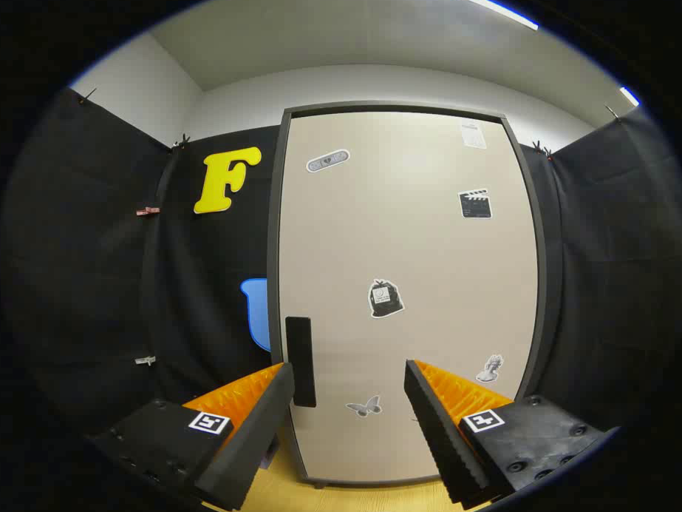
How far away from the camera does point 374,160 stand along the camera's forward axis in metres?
0.29

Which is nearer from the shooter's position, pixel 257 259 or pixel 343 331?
pixel 343 331

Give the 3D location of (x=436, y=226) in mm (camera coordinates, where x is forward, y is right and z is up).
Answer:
(269, 112, 40)

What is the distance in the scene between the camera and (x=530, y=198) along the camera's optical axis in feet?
0.80

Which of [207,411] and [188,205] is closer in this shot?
[207,411]

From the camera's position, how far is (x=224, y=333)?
2.362ft

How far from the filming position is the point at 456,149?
0.27m

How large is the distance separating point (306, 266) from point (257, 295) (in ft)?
1.65

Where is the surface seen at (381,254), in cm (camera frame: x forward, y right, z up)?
(27.6, 4.7, 0.3)

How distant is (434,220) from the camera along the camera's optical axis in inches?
10.62

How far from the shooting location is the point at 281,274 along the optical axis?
0.964ft

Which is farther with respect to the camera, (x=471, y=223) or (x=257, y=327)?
(x=257, y=327)

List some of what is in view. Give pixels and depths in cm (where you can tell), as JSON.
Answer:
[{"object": "shoe cabinet", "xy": [403, 233], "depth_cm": 27.5}, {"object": "dark vertical handle", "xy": [300, 361], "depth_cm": 27.6}, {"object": "light wooden floor", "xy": [343, 499]}]

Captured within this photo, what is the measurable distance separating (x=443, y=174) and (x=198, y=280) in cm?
82.1

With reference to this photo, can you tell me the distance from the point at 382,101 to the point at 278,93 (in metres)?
0.92

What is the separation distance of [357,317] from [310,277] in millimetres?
77

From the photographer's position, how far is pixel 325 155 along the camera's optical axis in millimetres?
303

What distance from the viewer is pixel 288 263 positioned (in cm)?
29.4
